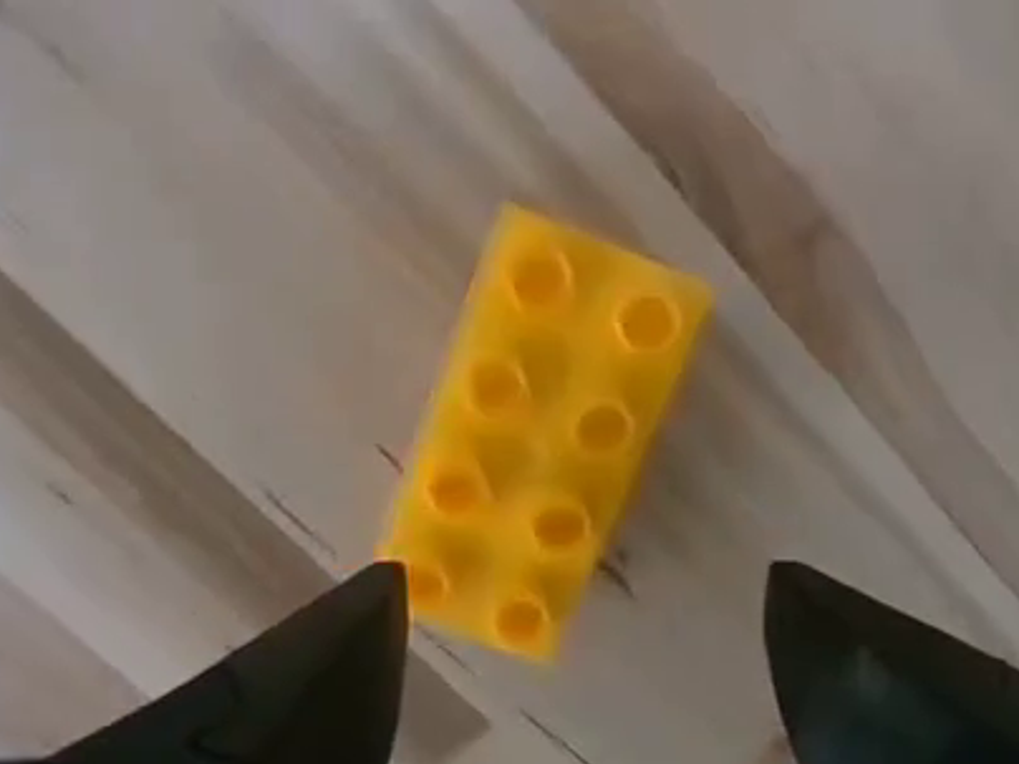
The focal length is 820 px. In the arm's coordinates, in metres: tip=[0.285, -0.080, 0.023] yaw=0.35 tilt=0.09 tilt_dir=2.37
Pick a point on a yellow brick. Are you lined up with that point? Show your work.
Yellow brick: pixel (541, 432)
Where the gripper would land: (591, 569)
Error right in the picture: about -0.008 m
Error up in the picture: about 0.020 m
Picture right, in the arm's axes = (cos(yaw), sin(yaw)) = (cos(0.35), sin(0.35)) = (0.939, 0.343)
Picture up, in the arm's axes = (-sin(yaw), cos(yaw)) = (-0.343, 0.939)
Move = error right * picture right + error up * picture up = -0.008 * (0.939, 0.343) + 0.020 * (-0.343, 0.939) = (-0.014, 0.016) m
Target = tip + move = (0.285, -0.080) + (-0.014, 0.016) = (0.271, -0.064) m
Distance to move = sqrt((-0.014)^2 + 0.016^2) = 0.021 m
Lined up (within 0.02 m)? 0.021 >= 0.02, so no
